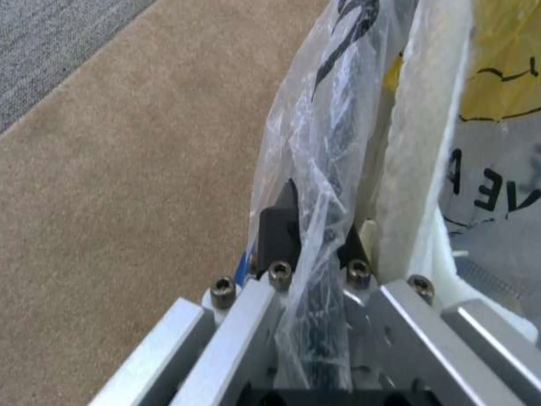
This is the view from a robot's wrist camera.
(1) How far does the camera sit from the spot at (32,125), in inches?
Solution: about 16.2 inches
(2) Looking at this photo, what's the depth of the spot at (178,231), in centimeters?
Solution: about 40.6 centimeters
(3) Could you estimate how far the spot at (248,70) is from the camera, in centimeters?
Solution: about 56.3 centimeters
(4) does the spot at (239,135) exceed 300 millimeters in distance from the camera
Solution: yes
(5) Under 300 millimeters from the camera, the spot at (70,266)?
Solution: no
